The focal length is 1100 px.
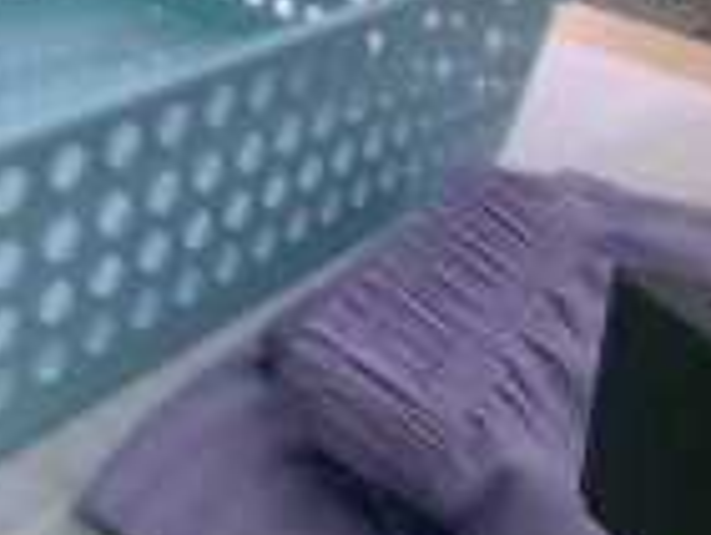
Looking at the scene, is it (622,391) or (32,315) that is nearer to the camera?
(622,391)

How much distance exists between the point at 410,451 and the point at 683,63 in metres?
0.40

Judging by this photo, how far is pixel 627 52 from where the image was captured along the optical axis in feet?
1.88

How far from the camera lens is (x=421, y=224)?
283 mm

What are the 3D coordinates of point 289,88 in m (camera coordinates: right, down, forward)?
(-0.016, -0.041, 0.254)

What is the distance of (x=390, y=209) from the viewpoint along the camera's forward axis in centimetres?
34.0

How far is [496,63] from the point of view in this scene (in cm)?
35.4

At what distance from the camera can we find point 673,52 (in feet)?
1.89

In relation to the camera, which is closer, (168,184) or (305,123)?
(168,184)

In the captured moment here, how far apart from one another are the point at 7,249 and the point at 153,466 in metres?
0.06

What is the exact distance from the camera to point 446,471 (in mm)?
206

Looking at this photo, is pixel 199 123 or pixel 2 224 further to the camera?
pixel 199 123

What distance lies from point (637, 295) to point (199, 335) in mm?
183

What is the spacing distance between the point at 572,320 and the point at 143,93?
12.2cm

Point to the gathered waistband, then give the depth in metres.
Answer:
(446, 330), 0.250 metres

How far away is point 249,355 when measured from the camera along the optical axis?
0.26 m

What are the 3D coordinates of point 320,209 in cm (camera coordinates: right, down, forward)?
(-1.1, -1.5, 30.0)

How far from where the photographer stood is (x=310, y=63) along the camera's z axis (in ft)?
0.83
